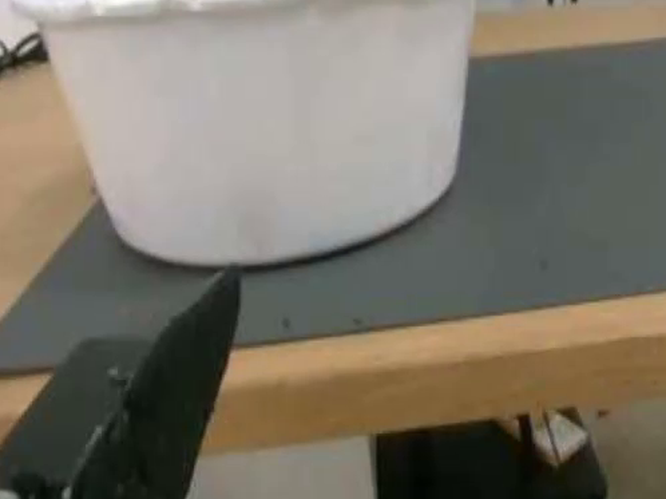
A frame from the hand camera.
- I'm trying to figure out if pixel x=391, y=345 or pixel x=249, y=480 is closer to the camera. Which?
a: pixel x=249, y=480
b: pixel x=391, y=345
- b
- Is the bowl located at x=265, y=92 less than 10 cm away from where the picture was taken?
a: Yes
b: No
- b
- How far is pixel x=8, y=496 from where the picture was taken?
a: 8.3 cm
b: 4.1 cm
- a
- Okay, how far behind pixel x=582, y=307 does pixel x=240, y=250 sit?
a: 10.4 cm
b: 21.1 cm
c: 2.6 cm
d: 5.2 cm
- d
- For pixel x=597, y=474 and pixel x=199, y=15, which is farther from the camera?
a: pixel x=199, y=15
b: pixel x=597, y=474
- b
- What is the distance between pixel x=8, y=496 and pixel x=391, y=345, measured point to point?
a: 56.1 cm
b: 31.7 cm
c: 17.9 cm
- c
